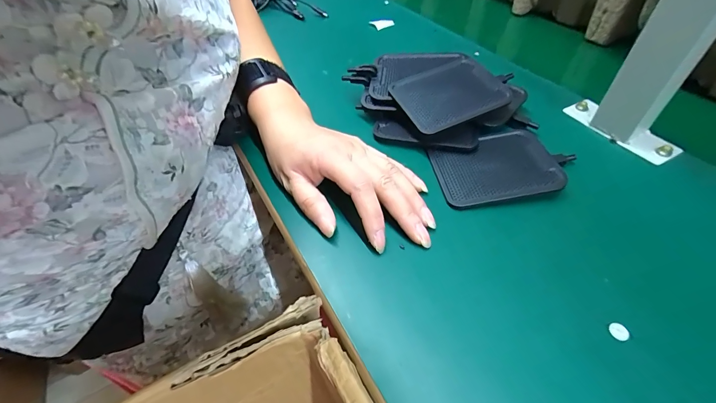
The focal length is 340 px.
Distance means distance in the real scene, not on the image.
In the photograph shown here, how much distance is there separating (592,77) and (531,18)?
160 mm

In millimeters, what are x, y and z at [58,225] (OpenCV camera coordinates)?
(-136, 11, 154)

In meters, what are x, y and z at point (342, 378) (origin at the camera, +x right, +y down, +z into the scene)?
(-0.007, 0.075, 0.144)

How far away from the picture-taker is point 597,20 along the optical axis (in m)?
0.456

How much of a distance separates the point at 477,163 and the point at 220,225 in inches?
9.69

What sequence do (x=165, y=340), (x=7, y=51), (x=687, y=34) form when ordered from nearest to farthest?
(x=7, y=51), (x=687, y=34), (x=165, y=340)

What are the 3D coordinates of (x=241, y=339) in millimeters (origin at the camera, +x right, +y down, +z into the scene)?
(-55, 66, 161)

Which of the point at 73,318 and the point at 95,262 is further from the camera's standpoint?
the point at 73,318

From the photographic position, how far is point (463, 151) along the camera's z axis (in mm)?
308

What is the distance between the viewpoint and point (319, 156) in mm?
256

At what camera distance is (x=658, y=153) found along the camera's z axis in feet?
0.995

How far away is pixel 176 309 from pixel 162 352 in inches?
2.57

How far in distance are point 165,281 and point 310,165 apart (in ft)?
0.564

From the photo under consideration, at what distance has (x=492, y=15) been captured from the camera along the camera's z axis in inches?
23.56

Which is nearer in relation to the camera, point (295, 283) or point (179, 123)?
point (179, 123)

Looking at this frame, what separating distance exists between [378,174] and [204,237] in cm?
17.8

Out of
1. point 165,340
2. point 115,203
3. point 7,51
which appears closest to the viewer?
point 7,51

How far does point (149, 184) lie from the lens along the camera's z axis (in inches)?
7.07

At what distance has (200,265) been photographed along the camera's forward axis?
1.027 ft

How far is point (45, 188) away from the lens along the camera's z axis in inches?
5.64

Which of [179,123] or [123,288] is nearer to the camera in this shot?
[179,123]

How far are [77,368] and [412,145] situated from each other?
109.0cm

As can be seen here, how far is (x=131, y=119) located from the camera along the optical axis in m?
0.168
